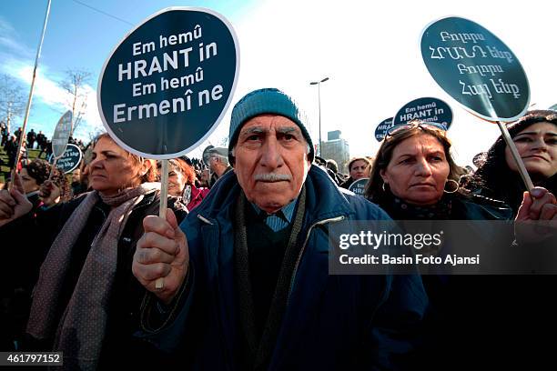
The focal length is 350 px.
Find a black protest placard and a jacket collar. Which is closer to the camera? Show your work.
Black protest placard: pixel (168, 82), depth ≈ 76.3 cm
Jacket collar: pixel (312, 198), depth ≈ 88.7 cm
Depths: 76.3 < 88.7
Closer: black protest placard
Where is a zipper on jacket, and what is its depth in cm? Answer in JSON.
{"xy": [304, 247], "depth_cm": 78.7}
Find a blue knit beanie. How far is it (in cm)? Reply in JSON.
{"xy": [263, 107], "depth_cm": 85.5}
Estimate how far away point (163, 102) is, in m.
0.760
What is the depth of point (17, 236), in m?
1.105
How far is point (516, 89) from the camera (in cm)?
96.8
